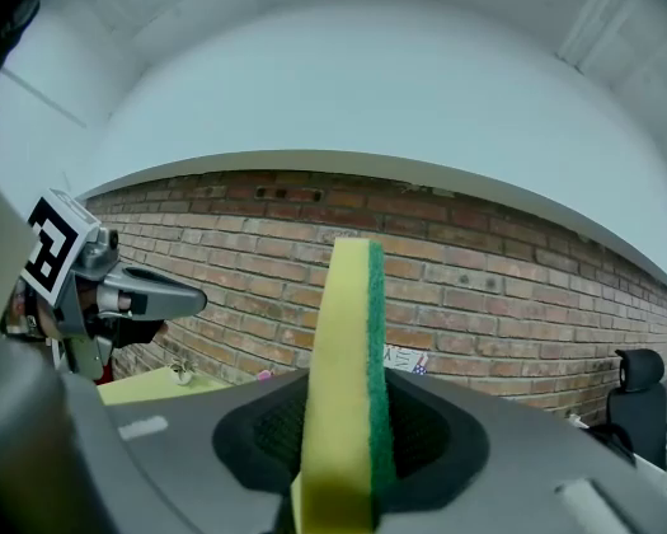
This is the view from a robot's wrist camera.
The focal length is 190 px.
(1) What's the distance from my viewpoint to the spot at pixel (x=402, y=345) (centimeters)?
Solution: About 44.6 cm.
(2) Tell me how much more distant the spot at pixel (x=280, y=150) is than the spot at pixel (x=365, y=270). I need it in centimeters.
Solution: About 32.9 cm.
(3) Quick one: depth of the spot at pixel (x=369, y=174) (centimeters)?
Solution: About 48.1 cm.
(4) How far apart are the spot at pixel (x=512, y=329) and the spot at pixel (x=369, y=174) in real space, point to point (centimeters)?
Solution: About 59.3 cm.
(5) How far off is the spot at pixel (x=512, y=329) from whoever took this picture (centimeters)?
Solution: About 38.6 cm.
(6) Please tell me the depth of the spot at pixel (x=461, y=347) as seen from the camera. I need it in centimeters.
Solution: About 41.2 cm.
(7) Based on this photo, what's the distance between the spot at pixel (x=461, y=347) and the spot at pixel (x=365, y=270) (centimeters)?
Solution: About 48.3 cm.
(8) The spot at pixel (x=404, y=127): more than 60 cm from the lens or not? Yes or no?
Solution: No.
